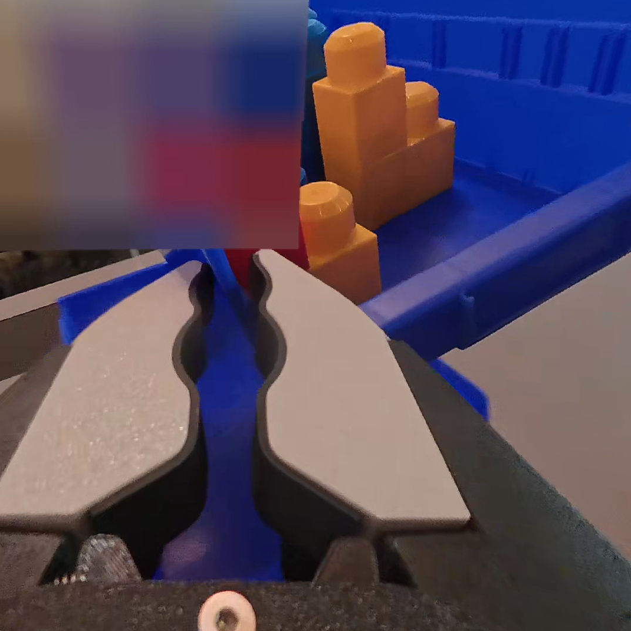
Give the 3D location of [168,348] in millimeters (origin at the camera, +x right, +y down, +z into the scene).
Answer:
(-30, 6, 89)

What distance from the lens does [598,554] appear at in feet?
0.228

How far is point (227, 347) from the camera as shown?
37.0 cm

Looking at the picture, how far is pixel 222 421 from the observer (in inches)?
14.82

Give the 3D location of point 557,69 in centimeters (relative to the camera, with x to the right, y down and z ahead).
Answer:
(10.7, -11.5, 23.9)

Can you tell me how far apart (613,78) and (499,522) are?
0.733ft

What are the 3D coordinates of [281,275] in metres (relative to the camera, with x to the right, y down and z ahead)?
(-0.010, -0.010, 0.115)

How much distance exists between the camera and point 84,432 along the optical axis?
0.069 m

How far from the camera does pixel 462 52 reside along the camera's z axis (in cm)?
27.1

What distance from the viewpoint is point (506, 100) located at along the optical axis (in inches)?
10.34

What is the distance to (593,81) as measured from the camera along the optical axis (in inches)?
9.06

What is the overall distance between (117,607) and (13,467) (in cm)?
2.8

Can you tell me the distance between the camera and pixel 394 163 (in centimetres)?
24.0

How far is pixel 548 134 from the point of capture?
0.254 metres
